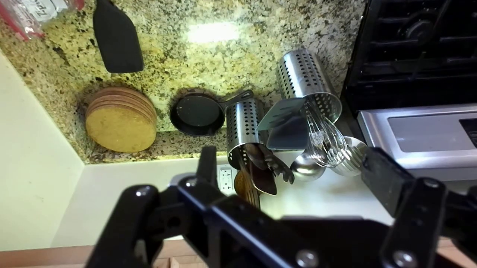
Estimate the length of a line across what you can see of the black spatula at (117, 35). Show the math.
True size ≈ 9.8 cm
Endpoints: (96, 41), (135, 31)
Size in the image = √((135 − 96)² + (41 − 31)²) = 40 px
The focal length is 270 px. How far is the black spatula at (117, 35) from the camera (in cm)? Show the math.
Distance from the camera = focal length × true size / size in the image = 270 × 9.8 / 40 = 66.2 cm
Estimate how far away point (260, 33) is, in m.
0.655
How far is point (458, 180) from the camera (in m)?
0.578
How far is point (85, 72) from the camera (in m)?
0.703
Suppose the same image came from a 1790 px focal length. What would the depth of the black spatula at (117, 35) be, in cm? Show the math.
Distance from the camera = focal length × true size / size in the image = 1790 × 9.8 / 40 = 438.6 cm
